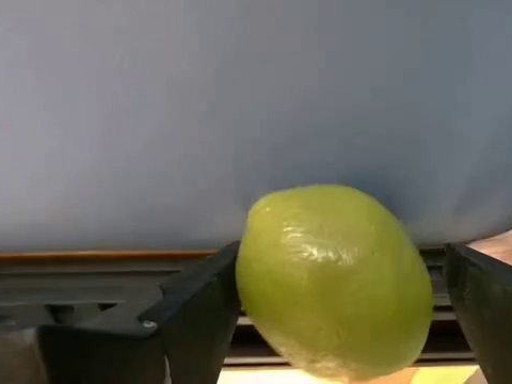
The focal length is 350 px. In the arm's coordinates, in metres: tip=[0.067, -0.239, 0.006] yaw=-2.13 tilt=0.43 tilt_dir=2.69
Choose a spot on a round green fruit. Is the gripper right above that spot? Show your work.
Round green fruit: pixel (333, 283)
Going straight down, the gripper lands at: (335, 256)
Gap right in the picture ~ -0.003 m
Gap up in the picture ~ 0.018 m (as if seen from straight overhead; perspective puts the point's pixel below the landing spot)
Picture right, in the arm's axes = (cos(yaw), sin(yaw)) = (cos(-2.13), sin(-2.13)) = (-0.531, -0.848)
Picture up, in the arm's axes = (-sin(yaw), cos(yaw)) = (0.848, -0.531)
Move = gap right * picture right + gap up * picture up = -0.003 * (-0.531, -0.848) + 0.018 * (0.848, -0.531) = (0.017, -0.007) m
New position = tip + move = (0.067, -0.239) + (0.017, -0.007) = (0.084, -0.246) m
Length of the move = sqrt(0.017**2 + (-0.007)**2) = 0.018 m
Lined up (within 0.02 m)? 0.018 < 0.02, so yes
